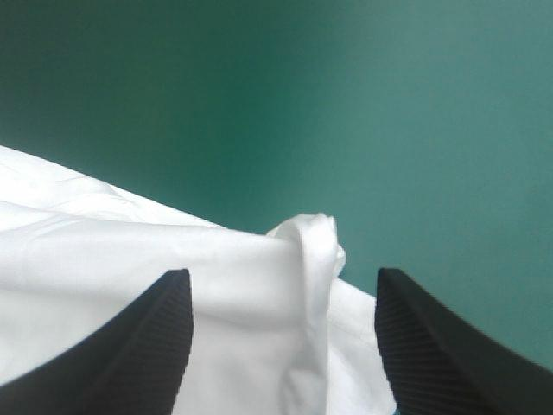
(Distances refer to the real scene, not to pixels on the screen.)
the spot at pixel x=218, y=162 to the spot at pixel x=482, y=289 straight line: 16cm
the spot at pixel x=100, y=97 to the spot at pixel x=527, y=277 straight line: 28cm
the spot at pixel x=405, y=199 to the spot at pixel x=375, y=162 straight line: 3cm
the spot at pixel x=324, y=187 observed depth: 25cm
